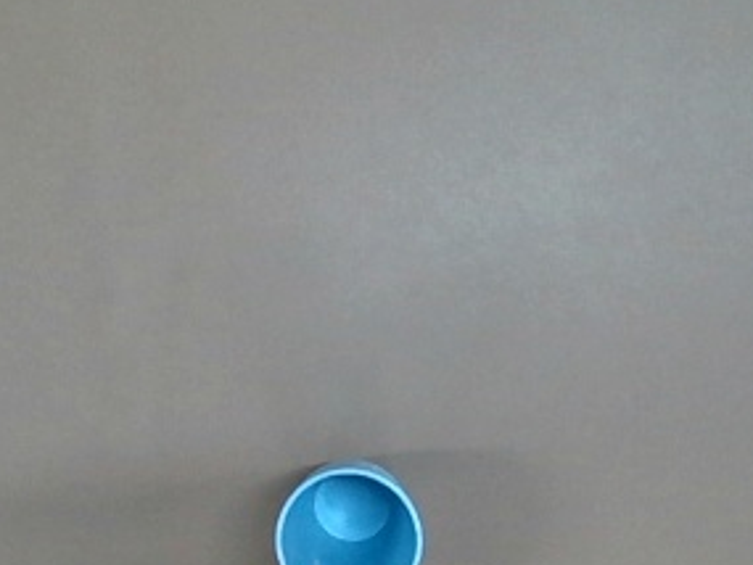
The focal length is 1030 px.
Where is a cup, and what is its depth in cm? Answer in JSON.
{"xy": [350, 526], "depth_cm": 64.2}
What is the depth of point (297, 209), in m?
0.622
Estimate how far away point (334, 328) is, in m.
0.632
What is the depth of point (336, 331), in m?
0.633
